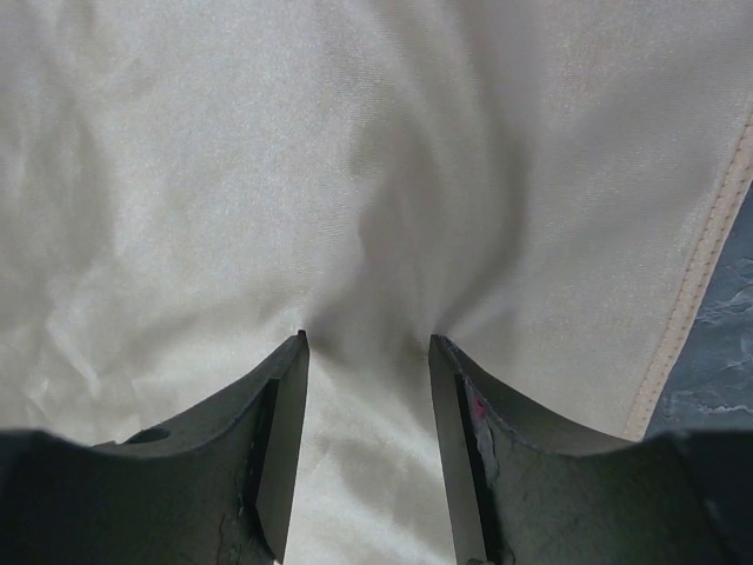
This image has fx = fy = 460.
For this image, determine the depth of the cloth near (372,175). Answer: 137 mm
